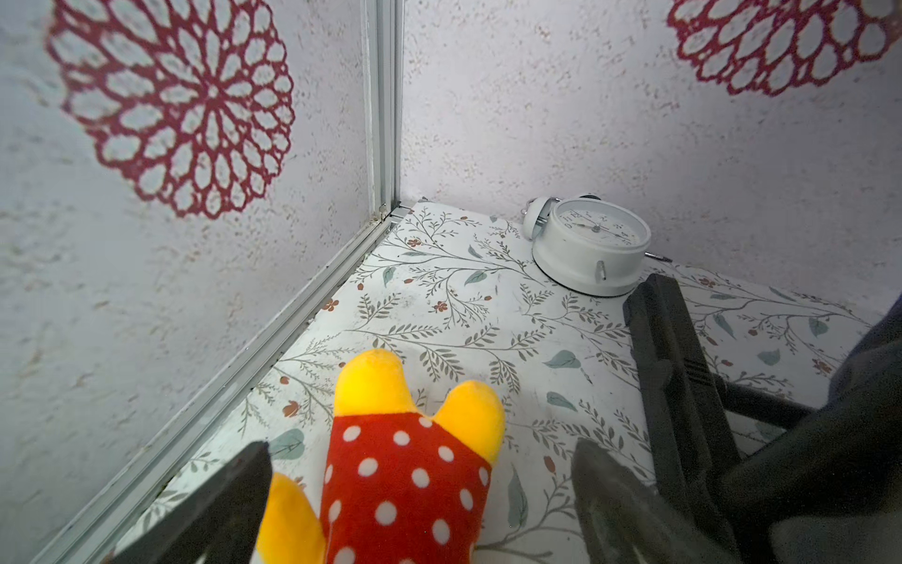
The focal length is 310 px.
### How much does the wrist need to advance for the fingertips to be even with the white alarm clock at <591, 246> (mm)? Format: JSON
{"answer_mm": 234}

### So is the white alarm clock at <591, 246> left of the fingers, or right of them? Format: JSON
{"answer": "right"}

